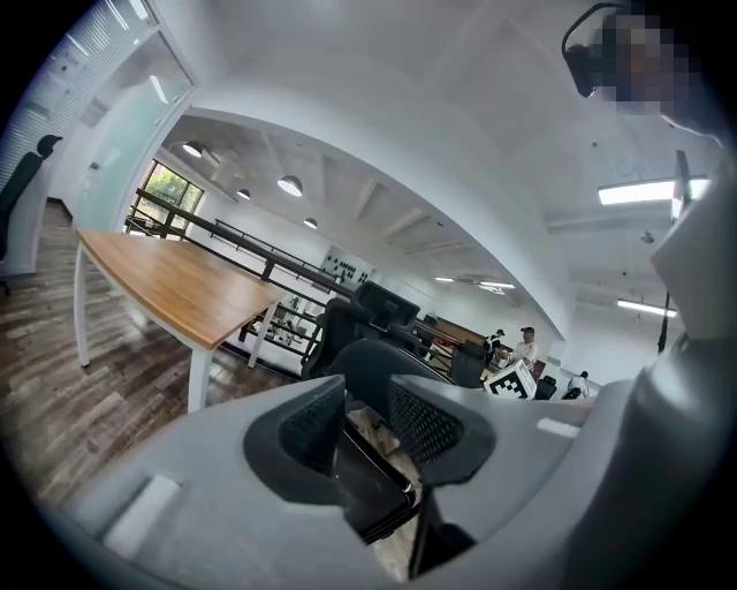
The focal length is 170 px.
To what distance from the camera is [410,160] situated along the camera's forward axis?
1517mm

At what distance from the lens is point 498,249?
75.24 inches

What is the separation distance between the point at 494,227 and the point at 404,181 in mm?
1335

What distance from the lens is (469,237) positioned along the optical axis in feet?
6.027

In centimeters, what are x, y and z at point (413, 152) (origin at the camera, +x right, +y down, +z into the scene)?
(48.9, -149.1, 151.4)

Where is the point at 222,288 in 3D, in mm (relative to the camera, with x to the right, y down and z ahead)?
(-735, -21, 728)

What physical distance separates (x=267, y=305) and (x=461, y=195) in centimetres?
217.9

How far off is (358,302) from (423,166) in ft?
5.536

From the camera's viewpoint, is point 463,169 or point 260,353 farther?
point 463,169

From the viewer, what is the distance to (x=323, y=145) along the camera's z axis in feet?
4.428

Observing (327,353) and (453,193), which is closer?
(327,353)

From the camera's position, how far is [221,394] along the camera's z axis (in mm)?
856

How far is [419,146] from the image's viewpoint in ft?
4.984

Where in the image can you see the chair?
(365, 360)

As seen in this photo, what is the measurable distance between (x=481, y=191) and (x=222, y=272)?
2759mm

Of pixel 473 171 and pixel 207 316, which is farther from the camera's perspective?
pixel 473 171

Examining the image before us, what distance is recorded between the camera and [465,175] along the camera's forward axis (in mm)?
1683

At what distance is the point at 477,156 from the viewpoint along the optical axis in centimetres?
167.4
